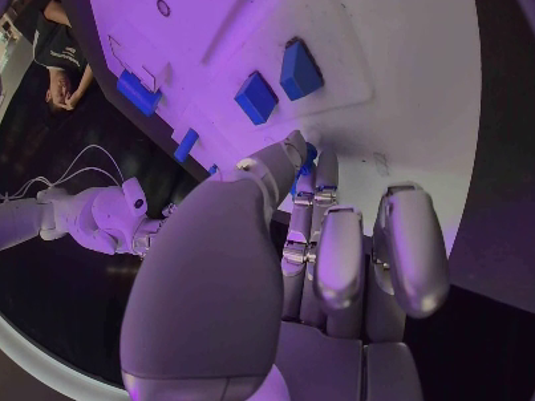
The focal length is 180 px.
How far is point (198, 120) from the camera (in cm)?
21.0
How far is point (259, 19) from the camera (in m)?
0.072
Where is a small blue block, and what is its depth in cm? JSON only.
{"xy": [255, 96], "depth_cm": 9.9}
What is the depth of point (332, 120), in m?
0.106
